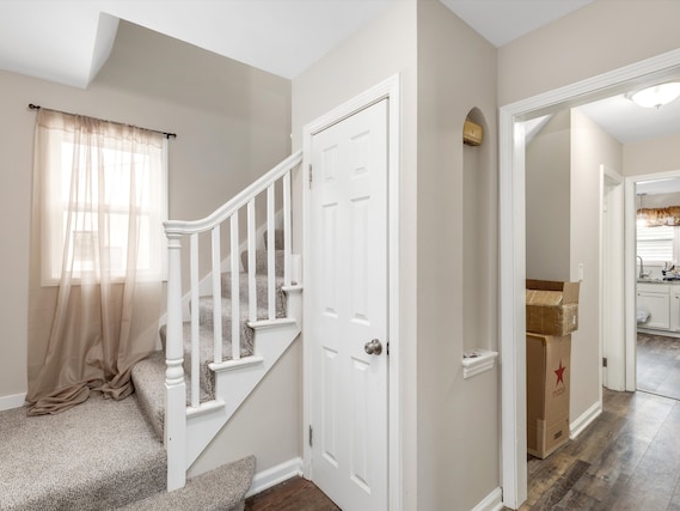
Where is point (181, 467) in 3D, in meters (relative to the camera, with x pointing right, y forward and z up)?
(-0.78, 1.65, -1.04)

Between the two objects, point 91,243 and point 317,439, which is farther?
point 91,243

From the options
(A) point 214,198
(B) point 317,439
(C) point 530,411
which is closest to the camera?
(B) point 317,439

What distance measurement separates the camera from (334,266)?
1.90 metres

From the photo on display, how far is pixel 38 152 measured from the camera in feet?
7.46

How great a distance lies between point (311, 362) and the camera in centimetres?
206

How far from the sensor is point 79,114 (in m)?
2.44

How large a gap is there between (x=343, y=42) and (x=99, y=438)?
8.29 feet

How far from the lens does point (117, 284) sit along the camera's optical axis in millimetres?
2533

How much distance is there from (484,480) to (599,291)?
2.19 metres

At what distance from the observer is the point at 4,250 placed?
7.32 ft

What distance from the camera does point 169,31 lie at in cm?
179

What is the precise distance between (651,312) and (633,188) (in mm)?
3765

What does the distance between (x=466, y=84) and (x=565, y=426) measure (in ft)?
8.25

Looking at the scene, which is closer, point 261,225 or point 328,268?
point 328,268

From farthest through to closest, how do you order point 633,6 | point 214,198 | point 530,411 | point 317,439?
1. point 214,198
2. point 530,411
3. point 317,439
4. point 633,6

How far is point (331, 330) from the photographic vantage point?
192 cm

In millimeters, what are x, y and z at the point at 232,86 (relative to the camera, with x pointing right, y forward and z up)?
(-1031, 3231, 1610)

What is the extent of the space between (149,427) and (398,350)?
152cm

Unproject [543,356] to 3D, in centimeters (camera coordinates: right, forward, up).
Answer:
(137, 236, -68)

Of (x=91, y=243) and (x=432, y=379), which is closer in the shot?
(x=432, y=379)

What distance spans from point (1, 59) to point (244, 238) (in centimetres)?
201

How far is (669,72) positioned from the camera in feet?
4.53
